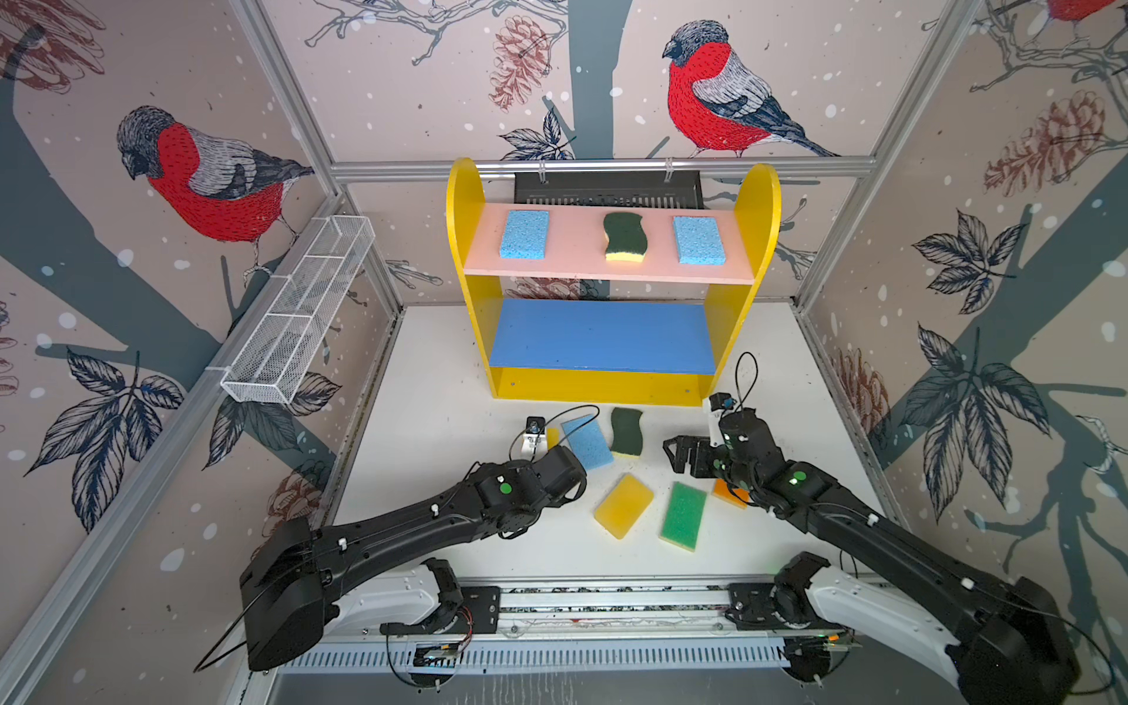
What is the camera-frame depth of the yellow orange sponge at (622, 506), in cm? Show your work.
Opposite edges: (604, 493), (640, 518)
True size ≈ 8.5 cm
Size in the image = √((640 - 604)² + (518 - 493)²) = 44 px
Focal length ≈ 430 px
Depth = focal length · true size / size in the image = 430 · 8.5 / 44 = 83.1 cm
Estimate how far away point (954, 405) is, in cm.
75.3
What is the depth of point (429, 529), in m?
0.49
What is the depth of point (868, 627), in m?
0.55
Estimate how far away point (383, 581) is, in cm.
56.0
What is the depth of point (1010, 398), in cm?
65.3
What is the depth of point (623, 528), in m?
0.84
